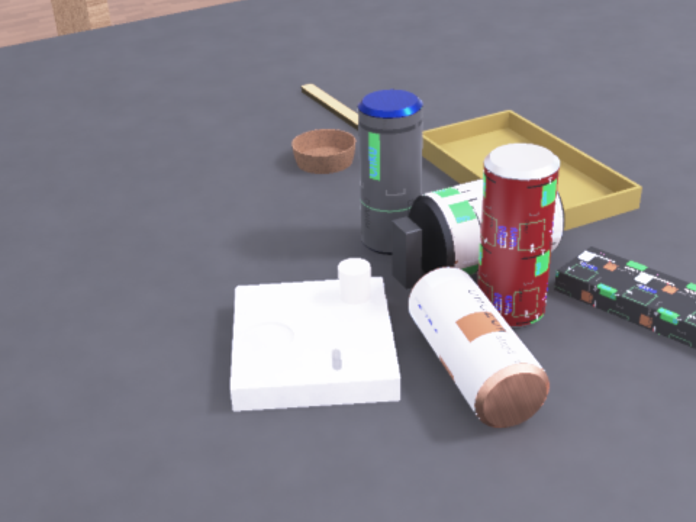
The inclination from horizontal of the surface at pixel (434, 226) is 88°.
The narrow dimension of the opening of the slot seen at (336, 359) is 0.8 centimetres.
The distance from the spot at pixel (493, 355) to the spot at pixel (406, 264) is 17.1 centimetres.
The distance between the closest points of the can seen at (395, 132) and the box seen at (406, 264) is 2.6 centimetres.
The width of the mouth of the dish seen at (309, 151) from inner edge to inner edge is 6.4 centimetres.
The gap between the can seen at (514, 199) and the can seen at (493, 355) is 0.5 centimetres.
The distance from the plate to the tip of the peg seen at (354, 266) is 2.7 centimetres.
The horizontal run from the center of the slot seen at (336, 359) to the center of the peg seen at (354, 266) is 8.3 centimetres.
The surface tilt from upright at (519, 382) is 0°.
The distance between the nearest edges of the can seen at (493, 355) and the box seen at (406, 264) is 5.3 centimetres.
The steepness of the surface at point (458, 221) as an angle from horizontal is 43°.
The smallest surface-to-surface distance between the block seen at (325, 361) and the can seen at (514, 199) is 7.2 centimetres.
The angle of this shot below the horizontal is 31°.
